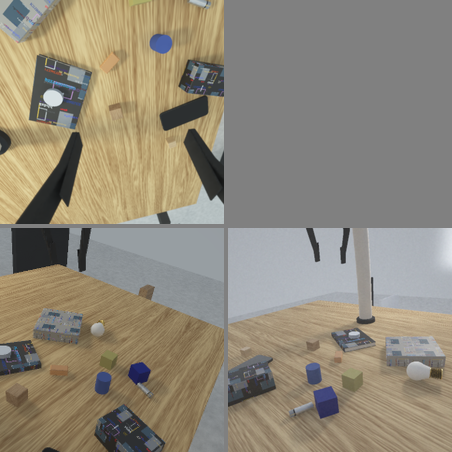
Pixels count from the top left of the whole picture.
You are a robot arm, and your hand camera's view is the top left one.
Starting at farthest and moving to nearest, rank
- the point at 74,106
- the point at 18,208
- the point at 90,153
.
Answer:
the point at 18,208 > the point at 90,153 > the point at 74,106

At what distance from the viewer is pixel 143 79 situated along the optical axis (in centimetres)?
38.0

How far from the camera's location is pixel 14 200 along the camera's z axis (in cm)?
58.0

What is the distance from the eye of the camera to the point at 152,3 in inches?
11.69

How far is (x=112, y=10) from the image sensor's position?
29.9 centimetres

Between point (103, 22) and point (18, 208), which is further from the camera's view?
point (18, 208)

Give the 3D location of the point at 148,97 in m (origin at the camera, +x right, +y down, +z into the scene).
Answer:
(0.106, -0.042, 0.409)

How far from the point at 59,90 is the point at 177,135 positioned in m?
0.41

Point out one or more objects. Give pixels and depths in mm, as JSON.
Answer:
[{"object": "cap", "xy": [53, 97], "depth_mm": 355}, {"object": "block", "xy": [109, 62], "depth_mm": 333}, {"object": "cylinder", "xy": [160, 43], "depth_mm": 298}, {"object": "book", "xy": [63, 82], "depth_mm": 352}, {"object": "box", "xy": [206, 78], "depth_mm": 339}, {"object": "phone", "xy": [184, 113], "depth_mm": 440}]

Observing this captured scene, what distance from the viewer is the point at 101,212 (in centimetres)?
70.2

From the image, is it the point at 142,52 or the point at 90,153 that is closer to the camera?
the point at 142,52

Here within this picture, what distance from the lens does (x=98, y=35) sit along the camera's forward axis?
32.0cm

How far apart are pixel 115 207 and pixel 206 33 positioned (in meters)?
0.77

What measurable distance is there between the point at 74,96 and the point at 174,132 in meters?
0.35

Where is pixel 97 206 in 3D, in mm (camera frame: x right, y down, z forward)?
(-66, 432, 671)

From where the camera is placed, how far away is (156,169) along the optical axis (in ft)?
1.91

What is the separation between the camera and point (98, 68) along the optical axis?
35.7cm

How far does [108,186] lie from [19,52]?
55.1cm
